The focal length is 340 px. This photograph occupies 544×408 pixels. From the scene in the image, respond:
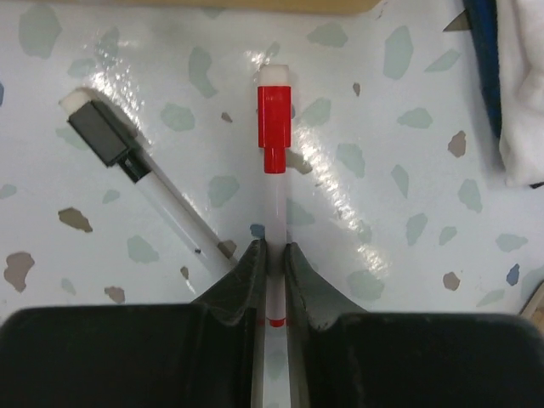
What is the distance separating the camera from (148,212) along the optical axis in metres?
0.146

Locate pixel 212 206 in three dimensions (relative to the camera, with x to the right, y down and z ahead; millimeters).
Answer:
(-29, -1, 147)

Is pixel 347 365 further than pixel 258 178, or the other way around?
pixel 258 178

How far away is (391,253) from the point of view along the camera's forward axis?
157mm

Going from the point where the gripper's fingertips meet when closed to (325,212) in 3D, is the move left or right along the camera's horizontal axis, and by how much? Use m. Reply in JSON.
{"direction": "right", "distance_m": 0.022}

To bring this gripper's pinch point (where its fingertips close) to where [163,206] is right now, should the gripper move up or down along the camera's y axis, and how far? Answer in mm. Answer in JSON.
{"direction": "up", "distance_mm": 19}

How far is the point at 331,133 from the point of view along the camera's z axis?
0.468 feet

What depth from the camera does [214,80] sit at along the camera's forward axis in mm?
135

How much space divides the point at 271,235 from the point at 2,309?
13.0 cm

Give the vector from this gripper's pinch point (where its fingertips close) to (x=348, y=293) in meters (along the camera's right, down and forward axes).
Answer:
(0.035, 0.023, 0.011)

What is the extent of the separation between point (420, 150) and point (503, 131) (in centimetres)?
3.2

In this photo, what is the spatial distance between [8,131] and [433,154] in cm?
18.0

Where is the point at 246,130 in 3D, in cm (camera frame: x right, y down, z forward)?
(-1.4, -3.3, 14.0)

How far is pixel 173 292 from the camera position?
15.5 centimetres

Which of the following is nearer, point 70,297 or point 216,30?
point 216,30

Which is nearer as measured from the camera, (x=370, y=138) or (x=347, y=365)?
(x=347, y=365)

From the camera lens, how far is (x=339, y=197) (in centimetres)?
14.9

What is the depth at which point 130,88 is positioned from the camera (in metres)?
0.134

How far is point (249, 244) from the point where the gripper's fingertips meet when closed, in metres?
0.012

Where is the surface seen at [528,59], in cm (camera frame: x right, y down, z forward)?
(8.5, -5.1, 11.3)

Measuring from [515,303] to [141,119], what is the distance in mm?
198

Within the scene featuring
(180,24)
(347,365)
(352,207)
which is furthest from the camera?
(352,207)

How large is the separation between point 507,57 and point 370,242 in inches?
3.47

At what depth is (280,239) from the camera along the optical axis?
0.143 m

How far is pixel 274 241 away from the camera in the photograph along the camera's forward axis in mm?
143

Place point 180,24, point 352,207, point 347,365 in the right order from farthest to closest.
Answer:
point 352,207
point 180,24
point 347,365

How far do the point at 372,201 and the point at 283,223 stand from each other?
0.042 meters
